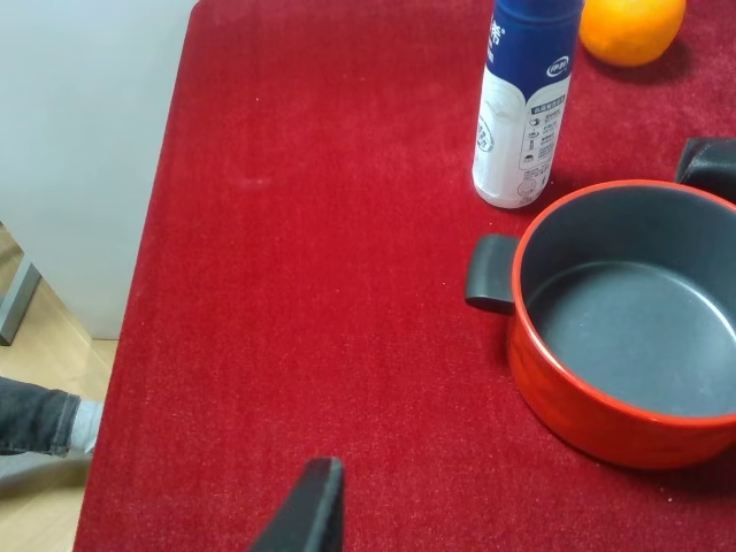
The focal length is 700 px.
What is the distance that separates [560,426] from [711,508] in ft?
0.248

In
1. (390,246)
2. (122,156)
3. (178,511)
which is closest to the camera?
(178,511)

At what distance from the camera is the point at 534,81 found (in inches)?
14.57

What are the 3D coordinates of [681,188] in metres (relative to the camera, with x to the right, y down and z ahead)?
(0.164, -0.046, 0.369)

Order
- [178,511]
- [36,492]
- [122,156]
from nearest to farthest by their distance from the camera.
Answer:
[178,511]
[122,156]
[36,492]

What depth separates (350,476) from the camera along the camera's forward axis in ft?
1.130

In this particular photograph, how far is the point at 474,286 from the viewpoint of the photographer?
0.343 meters

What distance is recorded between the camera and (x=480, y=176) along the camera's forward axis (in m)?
0.439

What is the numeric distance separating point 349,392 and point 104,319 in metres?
0.898

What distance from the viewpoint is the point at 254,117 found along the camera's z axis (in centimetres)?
50.1

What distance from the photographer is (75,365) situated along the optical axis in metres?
1.208

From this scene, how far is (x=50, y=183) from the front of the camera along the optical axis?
2.913 feet

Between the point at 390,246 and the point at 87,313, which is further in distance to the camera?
the point at 87,313

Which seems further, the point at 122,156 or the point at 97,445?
the point at 122,156

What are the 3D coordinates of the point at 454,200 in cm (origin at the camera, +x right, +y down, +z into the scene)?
(5.6, -4.8, 45.0)

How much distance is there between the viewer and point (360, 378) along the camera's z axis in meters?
0.378

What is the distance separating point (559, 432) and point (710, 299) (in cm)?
11.8

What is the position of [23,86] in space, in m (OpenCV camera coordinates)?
(-0.371, -0.203, 0.761)

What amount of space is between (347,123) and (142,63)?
0.347 meters

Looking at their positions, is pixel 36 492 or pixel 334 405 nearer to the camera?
pixel 334 405

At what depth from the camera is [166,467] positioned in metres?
0.355

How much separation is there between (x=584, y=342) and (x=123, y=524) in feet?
0.822

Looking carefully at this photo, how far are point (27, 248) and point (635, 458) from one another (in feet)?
3.014
